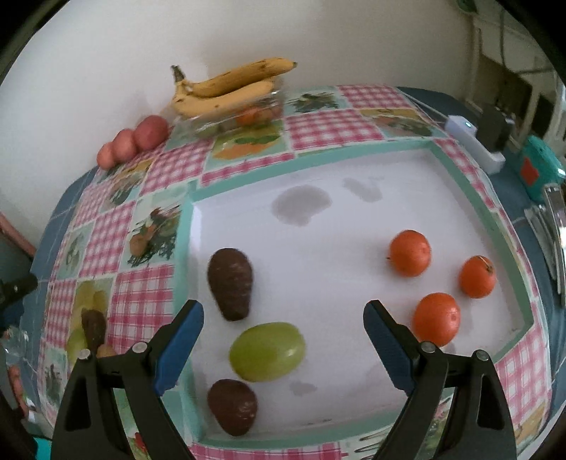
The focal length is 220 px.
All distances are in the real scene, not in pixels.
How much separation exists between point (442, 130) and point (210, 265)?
378mm

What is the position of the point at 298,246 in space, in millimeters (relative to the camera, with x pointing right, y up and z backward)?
(14, -3, -191)

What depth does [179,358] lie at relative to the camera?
0.244 feet

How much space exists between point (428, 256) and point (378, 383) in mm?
102

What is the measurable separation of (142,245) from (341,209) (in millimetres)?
227

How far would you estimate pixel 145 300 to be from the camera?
19.5cm

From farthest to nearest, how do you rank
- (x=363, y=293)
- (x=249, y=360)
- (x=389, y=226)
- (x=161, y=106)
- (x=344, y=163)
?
(x=161, y=106) → (x=344, y=163) → (x=389, y=226) → (x=363, y=293) → (x=249, y=360)

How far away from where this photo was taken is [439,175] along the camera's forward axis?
0.652 feet

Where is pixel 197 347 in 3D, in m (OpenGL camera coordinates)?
(-0.072, -0.089, -0.160)

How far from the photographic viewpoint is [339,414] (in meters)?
0.117

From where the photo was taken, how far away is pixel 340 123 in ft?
0.912

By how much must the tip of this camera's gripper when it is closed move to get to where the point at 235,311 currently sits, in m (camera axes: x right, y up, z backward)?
(-0.036, -0.014, -0.023)

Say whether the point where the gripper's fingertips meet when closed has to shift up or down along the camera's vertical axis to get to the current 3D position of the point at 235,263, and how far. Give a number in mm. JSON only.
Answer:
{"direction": "up", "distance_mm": 22}

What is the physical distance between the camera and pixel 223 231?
0.704 ft

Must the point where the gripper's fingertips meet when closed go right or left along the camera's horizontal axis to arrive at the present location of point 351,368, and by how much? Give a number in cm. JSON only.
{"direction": "right", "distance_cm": 4.9}

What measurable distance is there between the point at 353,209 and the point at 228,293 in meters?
0.136

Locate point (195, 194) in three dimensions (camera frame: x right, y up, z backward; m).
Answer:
(-0.092, 0.052, -0.215)

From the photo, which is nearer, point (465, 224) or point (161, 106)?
point (465, 224)

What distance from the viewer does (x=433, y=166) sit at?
8.01 inches

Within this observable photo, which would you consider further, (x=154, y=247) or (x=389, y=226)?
(x=154, y=247)

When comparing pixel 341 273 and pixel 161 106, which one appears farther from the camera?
pixel 161 106

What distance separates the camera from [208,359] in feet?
0.504

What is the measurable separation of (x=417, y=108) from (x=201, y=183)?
0.405 metres

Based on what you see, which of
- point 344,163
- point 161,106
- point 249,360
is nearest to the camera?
point 249,360

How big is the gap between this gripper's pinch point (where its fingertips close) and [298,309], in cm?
3.9

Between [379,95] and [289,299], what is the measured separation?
42.2cm

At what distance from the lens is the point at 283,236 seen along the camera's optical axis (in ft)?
0.652
